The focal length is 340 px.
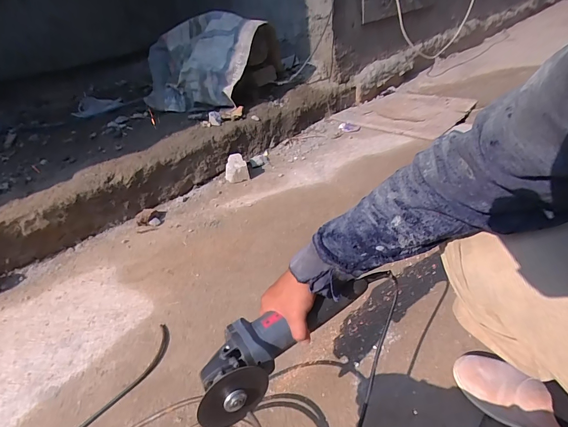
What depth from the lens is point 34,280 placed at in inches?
39.62

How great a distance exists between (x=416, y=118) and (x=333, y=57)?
498mm

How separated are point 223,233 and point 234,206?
0.164m

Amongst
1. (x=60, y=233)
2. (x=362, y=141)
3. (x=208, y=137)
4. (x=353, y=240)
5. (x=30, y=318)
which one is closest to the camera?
(x=353, y=240)

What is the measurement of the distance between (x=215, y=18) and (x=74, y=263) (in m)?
1.151

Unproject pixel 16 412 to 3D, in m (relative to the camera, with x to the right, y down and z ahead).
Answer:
(-0.531, 0.394, 0.683)

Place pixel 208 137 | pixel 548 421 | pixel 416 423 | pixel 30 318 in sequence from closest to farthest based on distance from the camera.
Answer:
pixel 548 421, pixel 416 423, pixel 30 318, pixel 208 137

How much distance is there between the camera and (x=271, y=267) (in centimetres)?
93.4

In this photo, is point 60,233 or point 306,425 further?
point 60,233

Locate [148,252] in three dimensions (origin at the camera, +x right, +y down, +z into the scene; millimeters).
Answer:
(-416, 120, 1057)

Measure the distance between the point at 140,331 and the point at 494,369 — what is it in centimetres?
73.9

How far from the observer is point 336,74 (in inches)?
68.84

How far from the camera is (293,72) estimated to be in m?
1.707

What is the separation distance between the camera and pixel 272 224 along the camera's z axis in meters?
1.096

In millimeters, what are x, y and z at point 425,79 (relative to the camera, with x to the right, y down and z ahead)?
(849, -801, 2057)

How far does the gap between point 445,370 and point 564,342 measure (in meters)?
0.340

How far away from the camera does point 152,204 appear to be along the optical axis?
1.246 m

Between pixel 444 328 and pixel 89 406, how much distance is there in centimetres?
73.9

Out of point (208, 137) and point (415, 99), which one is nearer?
point (208, 137)

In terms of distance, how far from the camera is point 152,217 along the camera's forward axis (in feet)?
3.876

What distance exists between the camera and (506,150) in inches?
12.10

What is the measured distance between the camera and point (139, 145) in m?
1.345

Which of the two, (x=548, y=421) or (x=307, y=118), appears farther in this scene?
(x=307, y=118)
